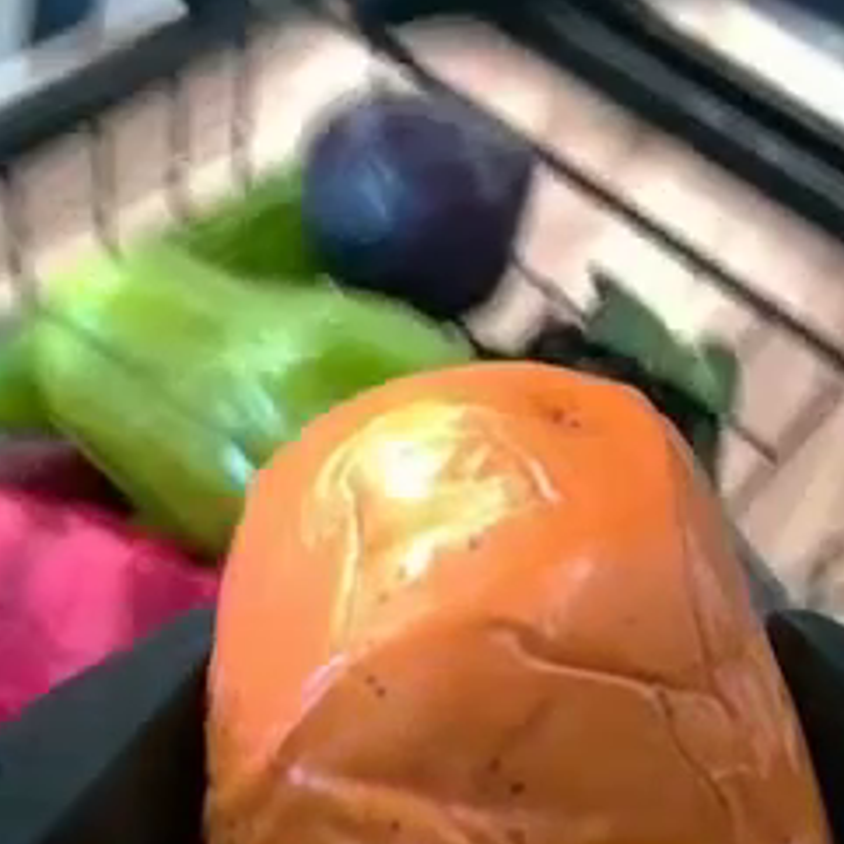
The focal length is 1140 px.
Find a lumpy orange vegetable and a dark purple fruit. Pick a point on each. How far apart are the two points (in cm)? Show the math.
Lumpy orange vegetable: pixel (502, 723), depth ≈ 7.3 cm
Dark purple fruit: pixel (414, 194), depth ≈ 26.7 cm
Gap across the image ≈ 8.0 cm
Depth gap = 26.7 - 7.3 = 19.4 cm
Straight-line distance = sqrt(gap across the image^2 + depth gap^2) = sqrt(8.0^2 + 19.4^2) = 21.0 cm
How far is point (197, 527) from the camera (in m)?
0.22
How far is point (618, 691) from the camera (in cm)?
7.3
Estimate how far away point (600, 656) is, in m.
0.07
